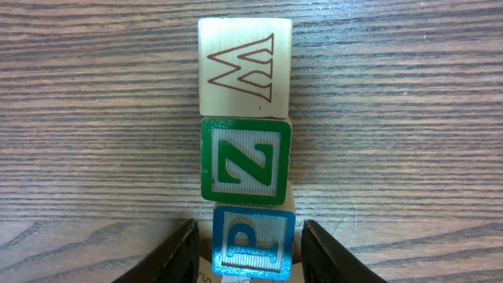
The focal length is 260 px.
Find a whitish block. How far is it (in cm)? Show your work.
Pixel: (245, 44)
Edges: (245, 18), (245, 116)
Size in pixels = 116 - 18 = 98 px
Actual size ~ 3.0 cm
Depth = focal length * actual size / size in pixels = 260 * 3.0 / 98 = 8.0 cm
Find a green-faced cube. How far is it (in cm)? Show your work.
Pixel: (245, 144)
Edges: (201, 160), (288, 162)
Size in pixels = sqrt((288 - 201)**2 + (162 - 160)**2) = 87 px
Actual size ~ 3.0 cm
Depth = focal length * actual size / size in pixels = 260 * 3.0 / 87 = 9.0 cm
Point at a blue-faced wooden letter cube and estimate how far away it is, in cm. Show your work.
Pixel: (254, 230)
Edges: (213, 239), (293, 245)
Size in pixels = sqrt((293 - 213)**2 + (245 - 239)**2) = 80 px
Actual size ~ 3.0 cm
Depth = focal length * actual size / size in pixels = 260 * 3.0 / 80 = 9.8 cm
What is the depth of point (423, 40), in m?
0.101
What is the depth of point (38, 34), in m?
0.113
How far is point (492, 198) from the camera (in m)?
0.113
